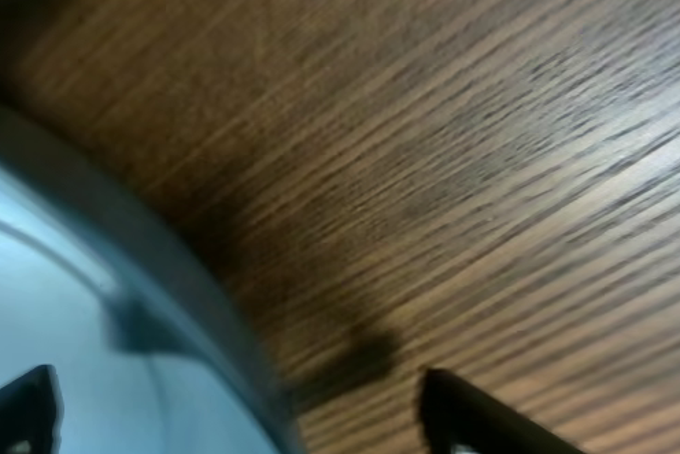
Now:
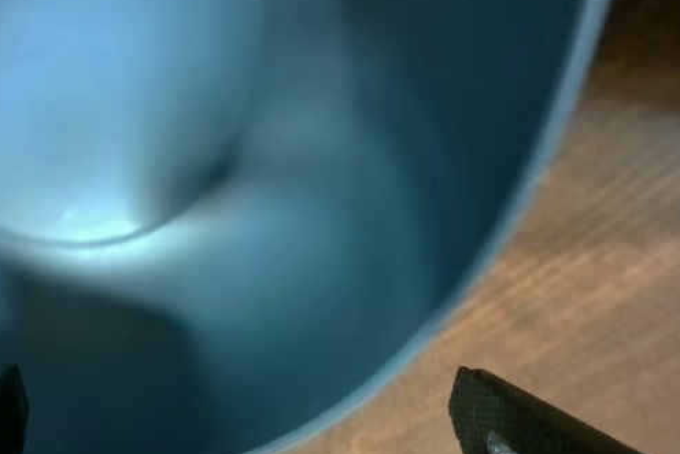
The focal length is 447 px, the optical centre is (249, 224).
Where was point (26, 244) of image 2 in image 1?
out of view
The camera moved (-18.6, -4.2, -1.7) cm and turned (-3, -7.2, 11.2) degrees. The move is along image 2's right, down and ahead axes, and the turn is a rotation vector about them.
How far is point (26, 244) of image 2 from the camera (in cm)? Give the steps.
In image 1: out of view, so can't triangulate
Depth by eye ≈ 13.1 cm
